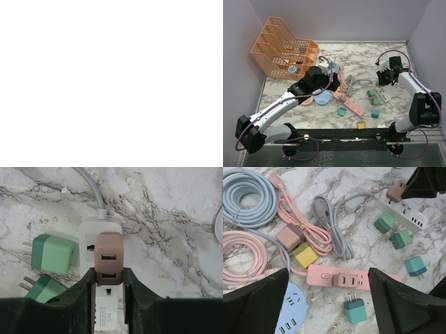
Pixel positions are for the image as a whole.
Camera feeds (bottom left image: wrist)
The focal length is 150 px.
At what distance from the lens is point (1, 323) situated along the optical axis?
3.2 cm

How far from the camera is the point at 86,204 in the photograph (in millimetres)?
187

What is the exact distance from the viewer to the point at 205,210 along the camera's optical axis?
18.7cm

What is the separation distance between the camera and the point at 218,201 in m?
0.18

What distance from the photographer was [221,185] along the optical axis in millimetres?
176

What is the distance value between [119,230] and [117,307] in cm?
10.6

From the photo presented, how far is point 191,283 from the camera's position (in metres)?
0.23

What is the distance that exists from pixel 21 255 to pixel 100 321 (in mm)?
143

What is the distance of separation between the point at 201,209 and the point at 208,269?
0.301 feet

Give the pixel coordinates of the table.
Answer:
(178, 219)

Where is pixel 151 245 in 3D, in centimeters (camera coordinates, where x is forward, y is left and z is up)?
(20.4, -5.5, 0.7)

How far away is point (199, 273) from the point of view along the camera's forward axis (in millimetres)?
218

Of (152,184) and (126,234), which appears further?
(126,234)

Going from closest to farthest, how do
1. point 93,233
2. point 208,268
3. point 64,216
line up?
point 93,233 < point 64,216 < point 208,268

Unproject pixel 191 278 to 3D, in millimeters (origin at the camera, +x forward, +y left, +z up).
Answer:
(222, -120, -43)

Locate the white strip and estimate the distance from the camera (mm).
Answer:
[103, 224], 165 mm

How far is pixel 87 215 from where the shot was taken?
192 millimetres

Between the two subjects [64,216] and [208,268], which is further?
[208,268]

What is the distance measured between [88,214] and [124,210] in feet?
0.15
